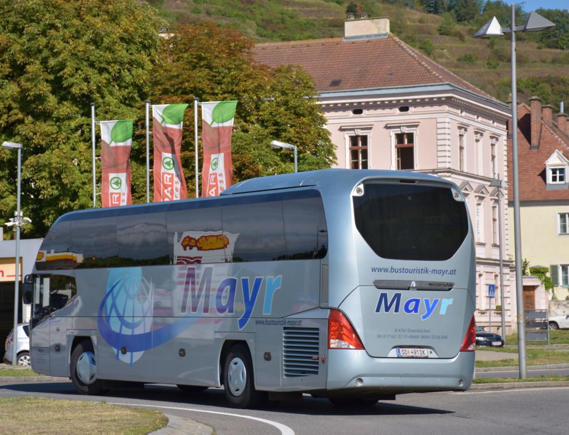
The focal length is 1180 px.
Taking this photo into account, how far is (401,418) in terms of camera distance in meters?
17.2

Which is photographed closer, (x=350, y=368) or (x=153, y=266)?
(x=350, y=368)

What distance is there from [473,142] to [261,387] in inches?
2116

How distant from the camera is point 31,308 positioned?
82.3 feet

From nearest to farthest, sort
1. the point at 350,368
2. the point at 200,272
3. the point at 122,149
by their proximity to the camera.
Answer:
the point at 350,368, the point at 200,272, the point at 122,149

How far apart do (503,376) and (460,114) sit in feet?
132

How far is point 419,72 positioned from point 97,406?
171 feet

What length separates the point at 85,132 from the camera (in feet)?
165

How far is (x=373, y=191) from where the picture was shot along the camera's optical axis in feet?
58.2

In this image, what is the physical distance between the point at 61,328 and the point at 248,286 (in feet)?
20.6

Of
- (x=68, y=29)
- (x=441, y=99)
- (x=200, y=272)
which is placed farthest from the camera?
(x=441, y=99)

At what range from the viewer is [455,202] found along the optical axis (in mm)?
18500

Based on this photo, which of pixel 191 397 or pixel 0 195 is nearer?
pixel 191 397

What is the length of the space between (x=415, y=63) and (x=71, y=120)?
25430 mm

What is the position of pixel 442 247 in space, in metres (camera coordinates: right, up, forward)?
(2.41, -0.45, 18.08)

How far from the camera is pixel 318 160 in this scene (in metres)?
53.3

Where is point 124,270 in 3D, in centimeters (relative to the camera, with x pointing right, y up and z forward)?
(-300, -99, 2216)

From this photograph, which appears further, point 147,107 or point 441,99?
point 441,99

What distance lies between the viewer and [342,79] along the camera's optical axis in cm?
6956

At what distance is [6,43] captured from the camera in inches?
1959

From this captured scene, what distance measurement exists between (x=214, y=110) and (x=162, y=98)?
1308cm

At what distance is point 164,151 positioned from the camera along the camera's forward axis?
4081cm

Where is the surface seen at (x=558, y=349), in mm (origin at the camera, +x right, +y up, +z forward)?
(11375, -5464, 49156)
